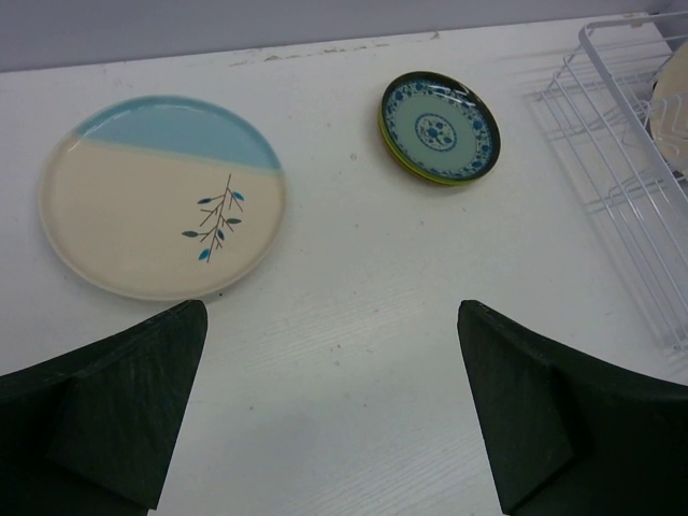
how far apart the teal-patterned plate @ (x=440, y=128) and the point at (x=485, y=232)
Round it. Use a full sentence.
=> The segment joining the teal-patterned plate @ (x=440, y=128) and the point at (x=485, y=232) has a length of 13 cm.
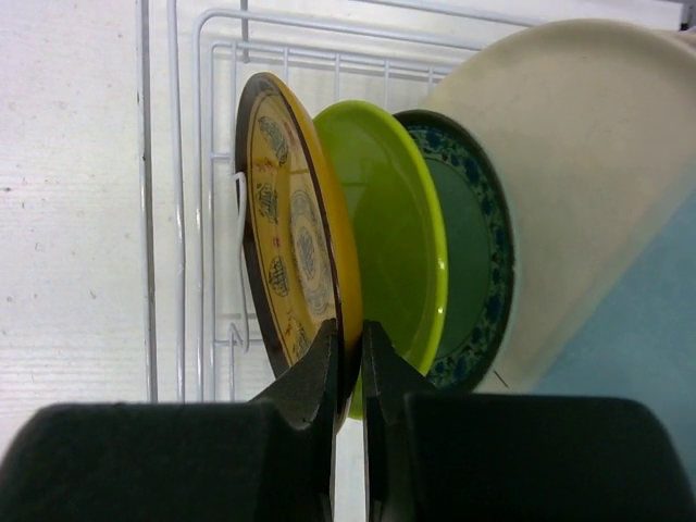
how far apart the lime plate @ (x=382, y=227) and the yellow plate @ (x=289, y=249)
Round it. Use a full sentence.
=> The segment joining the lime plate @ (x=382, y=227) and the yellow plate @ (x=289, y=249) has a length of 5 cm.
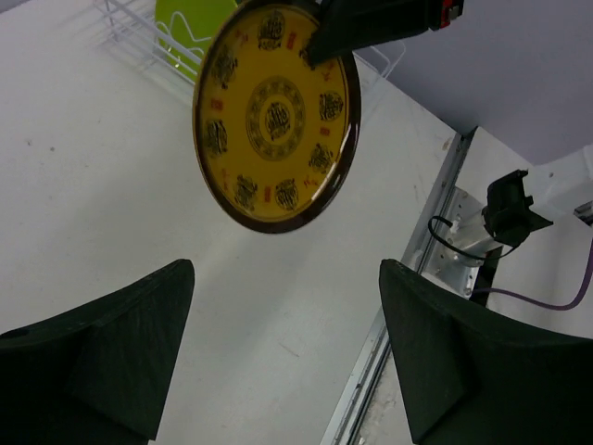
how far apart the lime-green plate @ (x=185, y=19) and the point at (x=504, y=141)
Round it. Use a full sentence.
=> The segment joining the lime-green plate @ (x=185, y=19) and the point at (x=504, y=141) has a length of 67 cm.
